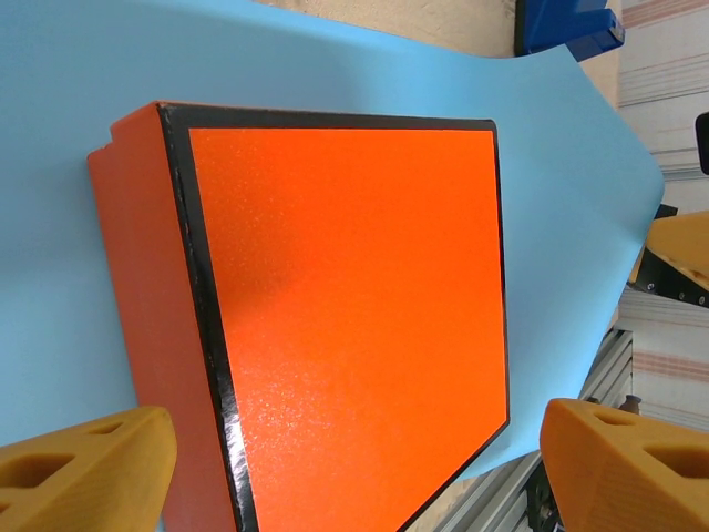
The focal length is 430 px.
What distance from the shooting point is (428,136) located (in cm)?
15.5

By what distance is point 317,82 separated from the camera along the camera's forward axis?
0.680ft

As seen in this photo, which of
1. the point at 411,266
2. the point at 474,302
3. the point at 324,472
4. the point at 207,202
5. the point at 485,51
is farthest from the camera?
the point at 485,51

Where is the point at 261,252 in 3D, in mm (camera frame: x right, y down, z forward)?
(-22, -3, 108)

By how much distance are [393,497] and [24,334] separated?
0.432 ft

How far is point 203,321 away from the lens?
99 millimetres

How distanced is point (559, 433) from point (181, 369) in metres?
0.091

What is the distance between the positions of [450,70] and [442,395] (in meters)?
0.217

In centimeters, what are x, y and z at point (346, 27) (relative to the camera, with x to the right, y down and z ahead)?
(-0.2, -12.0, 21.8)

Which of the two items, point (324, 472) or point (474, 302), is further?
point (474, 302)

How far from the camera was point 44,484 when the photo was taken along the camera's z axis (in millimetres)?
63

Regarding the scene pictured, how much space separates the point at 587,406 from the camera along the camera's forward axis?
85mm

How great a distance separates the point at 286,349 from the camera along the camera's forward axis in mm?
115

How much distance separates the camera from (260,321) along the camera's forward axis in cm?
10.9

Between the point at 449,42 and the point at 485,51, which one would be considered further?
the point at 485,51

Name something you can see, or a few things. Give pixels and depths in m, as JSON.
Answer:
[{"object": "box", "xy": [355, 288], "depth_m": 0.132}]

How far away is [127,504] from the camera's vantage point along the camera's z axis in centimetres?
7.7

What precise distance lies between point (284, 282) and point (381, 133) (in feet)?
0.192
